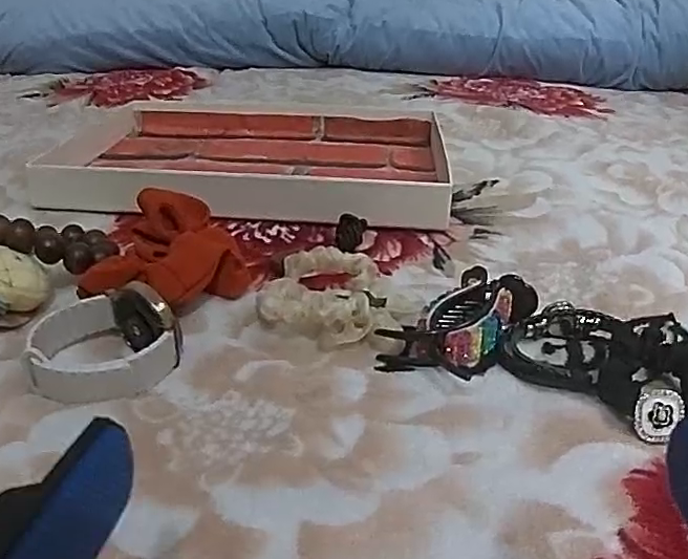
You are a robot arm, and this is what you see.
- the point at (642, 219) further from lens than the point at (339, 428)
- Yes
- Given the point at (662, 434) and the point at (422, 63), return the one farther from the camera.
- The point at (422, 63)
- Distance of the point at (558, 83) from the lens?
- 984mm
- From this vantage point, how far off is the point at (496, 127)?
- 692mm
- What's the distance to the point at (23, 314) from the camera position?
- 336mm
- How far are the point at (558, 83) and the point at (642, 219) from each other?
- 600mm
